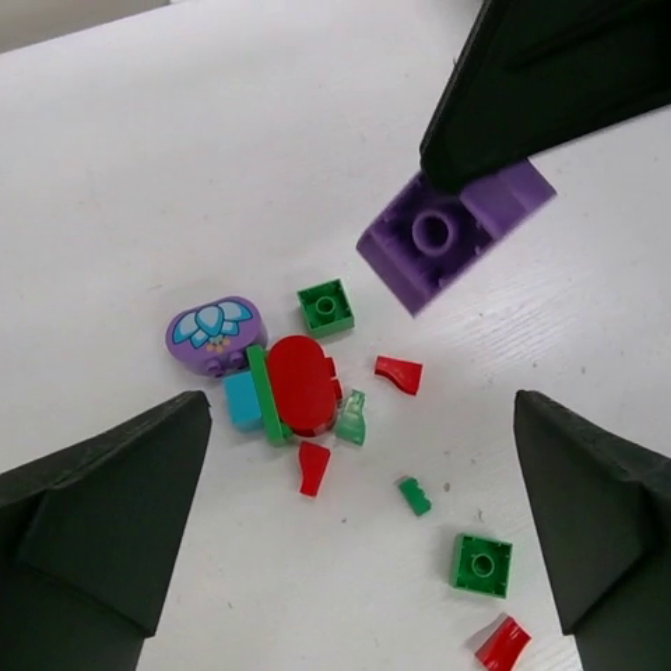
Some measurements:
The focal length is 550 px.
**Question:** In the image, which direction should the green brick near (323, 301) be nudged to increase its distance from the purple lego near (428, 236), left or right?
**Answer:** Left.

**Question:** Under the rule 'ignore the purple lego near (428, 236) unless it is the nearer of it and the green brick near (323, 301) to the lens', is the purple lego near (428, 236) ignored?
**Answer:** No.

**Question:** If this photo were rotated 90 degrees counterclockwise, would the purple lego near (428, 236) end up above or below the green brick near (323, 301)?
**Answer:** Above.

